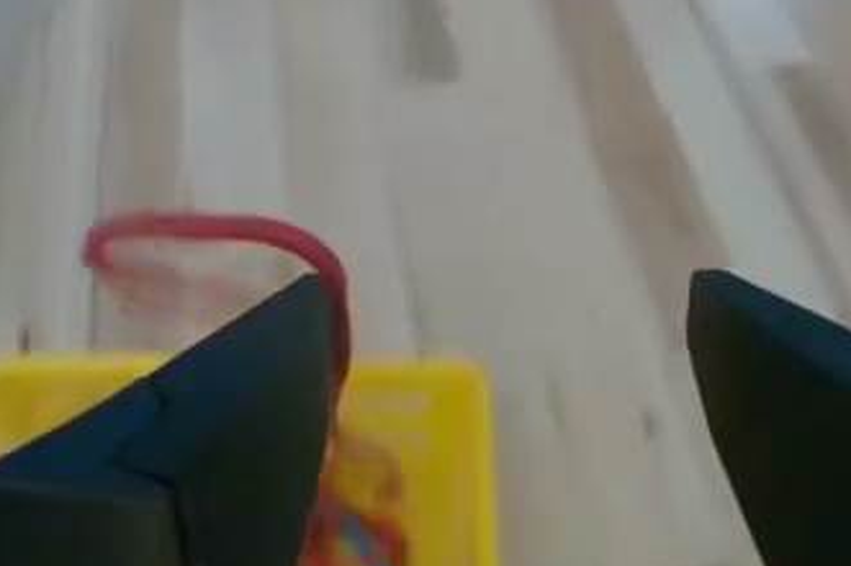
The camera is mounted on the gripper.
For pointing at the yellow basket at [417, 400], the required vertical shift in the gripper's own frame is down.
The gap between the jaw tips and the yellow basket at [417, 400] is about 16.7 cm.
